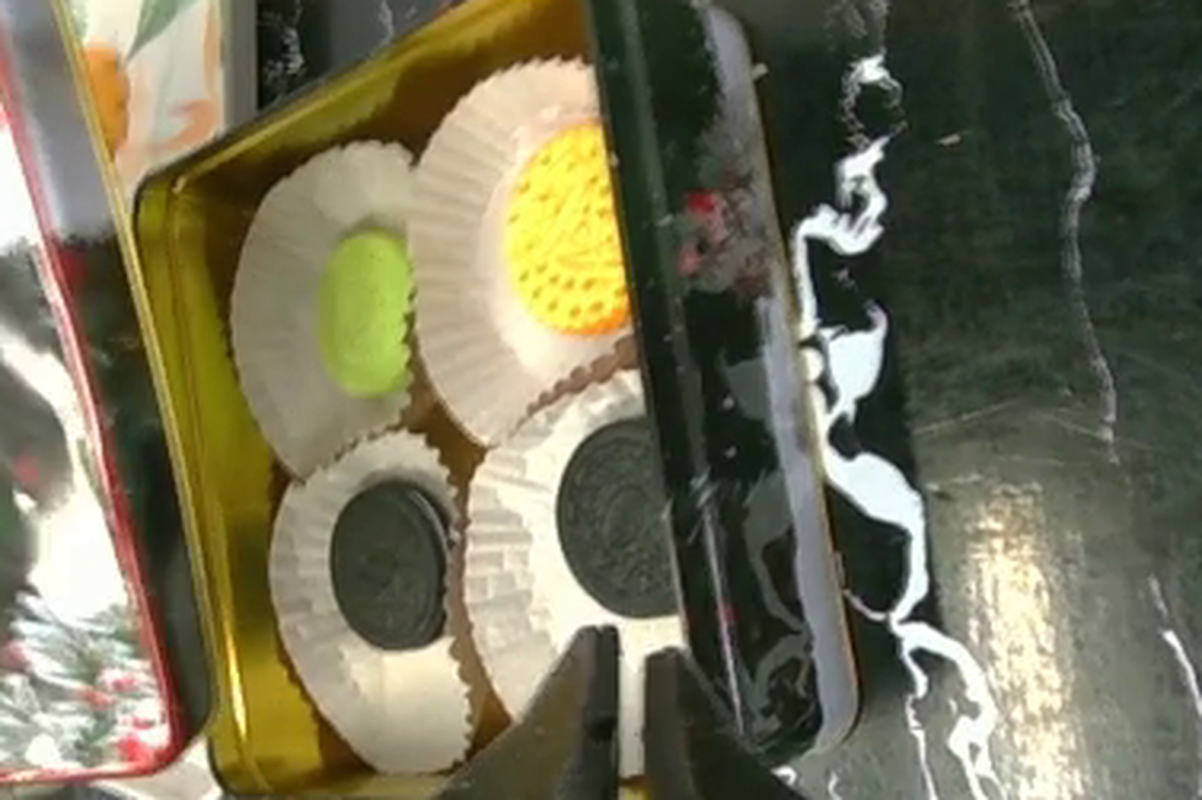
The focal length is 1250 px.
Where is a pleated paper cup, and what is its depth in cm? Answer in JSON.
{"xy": [301, 326], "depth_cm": 34.9}
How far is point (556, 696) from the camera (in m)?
0.120
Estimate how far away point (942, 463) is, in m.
0.254
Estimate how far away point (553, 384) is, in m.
0.299
